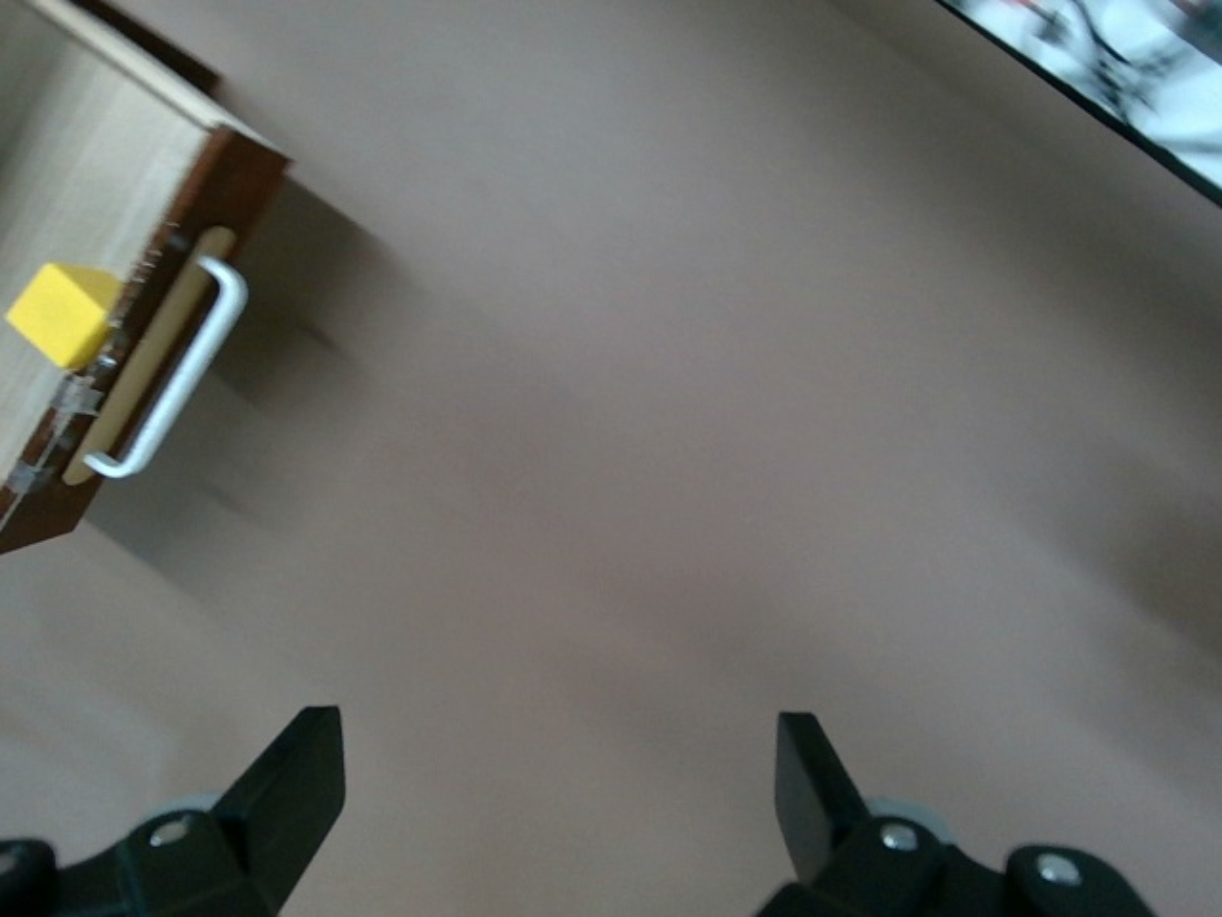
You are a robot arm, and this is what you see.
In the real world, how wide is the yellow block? From the image, the width of the yellow block is estimated at 2.2 inches.
